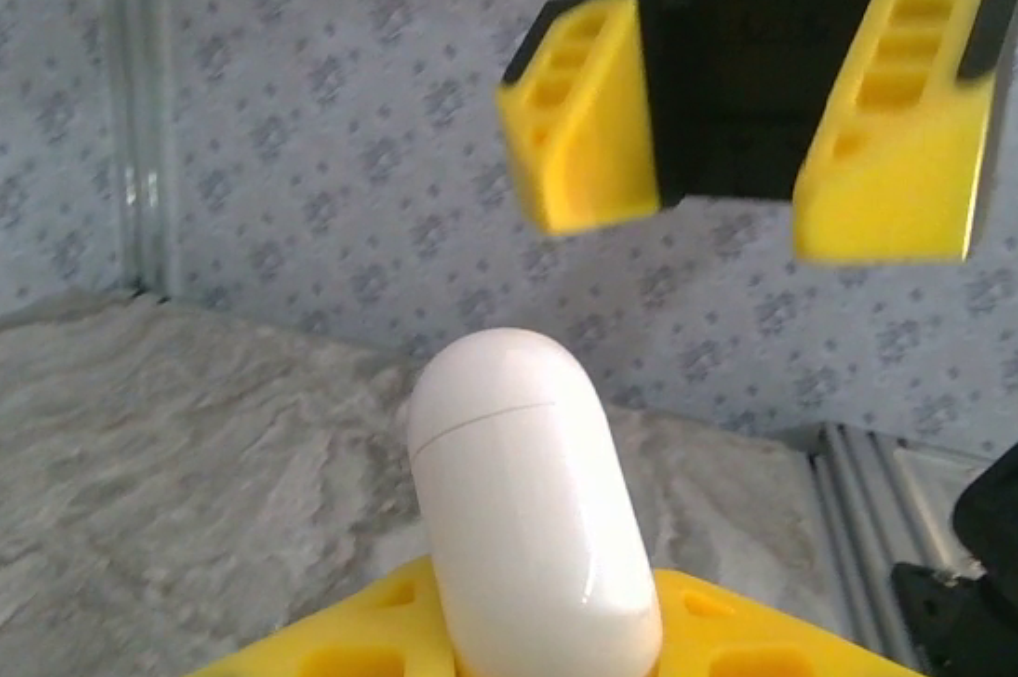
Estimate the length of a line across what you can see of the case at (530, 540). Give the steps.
Physical span ≈ 1.9 cm
Endpoints: (434, 566), (634, 512)
Span in pixels = √((634 - 434)² + (566 - 512)²) = 207 px
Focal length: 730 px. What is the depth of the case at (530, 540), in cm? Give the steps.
Depth = focal length × physical span / span in pixels = 730 × 1.9 / 207 = 6.7 cm
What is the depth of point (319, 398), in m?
0.605
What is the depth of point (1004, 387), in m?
0.664
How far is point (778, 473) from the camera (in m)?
0.625
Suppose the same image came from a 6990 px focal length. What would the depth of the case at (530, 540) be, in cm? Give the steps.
Depth = focal length × physical span / span in pixels = 6990 × 1.9 / 207 = 64.2 cm
